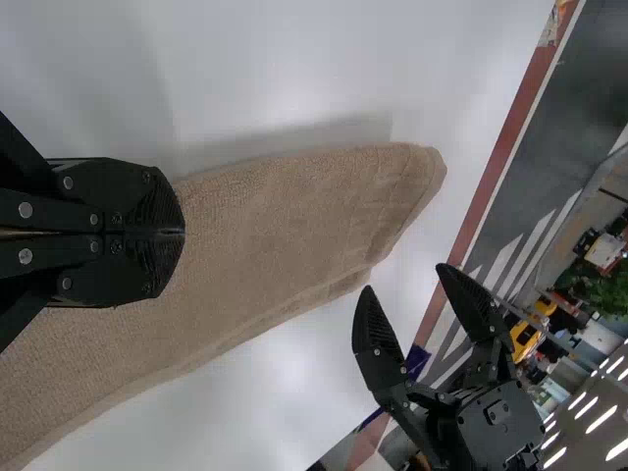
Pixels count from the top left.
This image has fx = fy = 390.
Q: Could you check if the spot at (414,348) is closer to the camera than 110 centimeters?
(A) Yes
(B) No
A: (B)
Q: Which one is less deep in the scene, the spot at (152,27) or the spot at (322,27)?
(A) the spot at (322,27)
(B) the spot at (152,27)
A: (B)
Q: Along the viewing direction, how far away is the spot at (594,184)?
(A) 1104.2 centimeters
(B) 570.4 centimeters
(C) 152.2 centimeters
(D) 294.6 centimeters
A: (B)
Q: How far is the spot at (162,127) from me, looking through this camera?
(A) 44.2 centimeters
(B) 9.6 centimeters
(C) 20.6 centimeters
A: (C)
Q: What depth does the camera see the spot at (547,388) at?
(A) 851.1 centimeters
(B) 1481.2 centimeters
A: (A)
